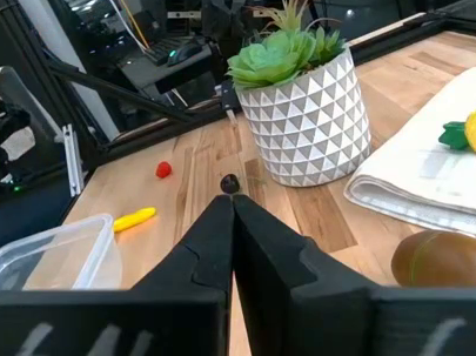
If the potted plant located at 292,72 were pushed toward the left edge of the photo, would it get horizontally farther from the brown ball located at 441,257?
Yes
Left or right: which direction should I push the cloth located at 469,193 to close its gap with the photo's centre line?
Left
For someone opposite the camera, to bring the potted plant located at 292,72 closer to the brown ball located at 441,257, should I say move it to your right or left?
Left
Scanning this photo from top to bottom, which of the potted plant located at 292,72 or the brown ball located at 441,257 do you reach last?
The brown ball
Would the camera flash's light be stronger by the time it reached the potted plant located at 292,72 than at the brown ball located at 441,257?
No
